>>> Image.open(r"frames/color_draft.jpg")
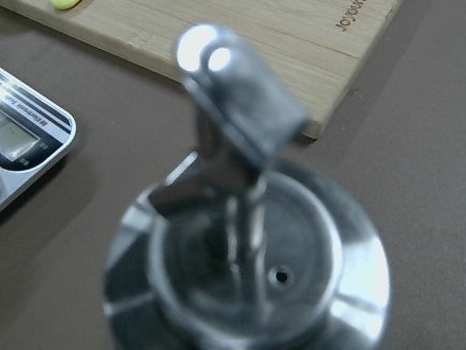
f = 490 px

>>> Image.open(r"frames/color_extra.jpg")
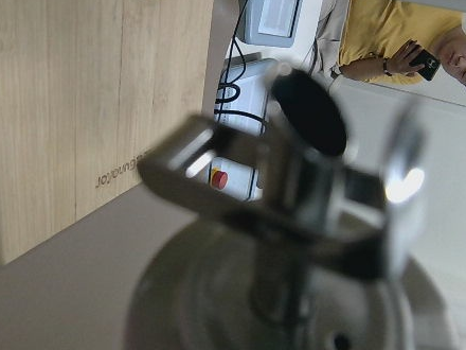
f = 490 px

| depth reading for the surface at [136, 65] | 0.359 meters |
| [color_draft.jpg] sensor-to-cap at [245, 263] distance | 0.160 meters |
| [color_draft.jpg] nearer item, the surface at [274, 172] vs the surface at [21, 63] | the surface at [274, 172] |
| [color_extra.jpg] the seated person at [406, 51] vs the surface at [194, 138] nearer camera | the surface at [194, 138] |
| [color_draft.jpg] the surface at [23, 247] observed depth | 0.272 meters |
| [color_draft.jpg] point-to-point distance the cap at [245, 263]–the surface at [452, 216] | 0.166 meters |
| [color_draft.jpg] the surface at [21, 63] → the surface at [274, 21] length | 0.190 meters |
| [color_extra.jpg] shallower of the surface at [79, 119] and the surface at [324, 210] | the surface at [324, 210] |
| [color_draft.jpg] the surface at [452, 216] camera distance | 0.277 meters |
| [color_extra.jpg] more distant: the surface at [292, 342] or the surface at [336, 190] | the surface at [292, 342] |
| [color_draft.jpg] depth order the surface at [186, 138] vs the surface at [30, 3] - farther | the surface at [30, 3] |
